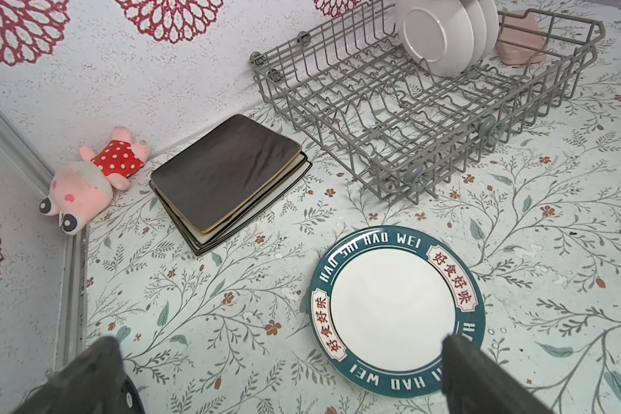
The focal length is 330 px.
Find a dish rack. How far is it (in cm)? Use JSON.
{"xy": [401, 123], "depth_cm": 59.7}
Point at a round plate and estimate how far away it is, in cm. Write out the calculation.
Position in the image: (395, 292)
Edges: (339, 371), (447, 247)
Size in pixels = √((447 - 339)² + (371 - 247)²) = 164 px
Real size ≈ 17.8 cm
Depth = focal length × real size / size in pixels = 330 × 17.8 / 164 = 35.8 cm
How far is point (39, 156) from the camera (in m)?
0.669
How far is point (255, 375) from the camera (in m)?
0.367
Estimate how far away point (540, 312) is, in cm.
33.9
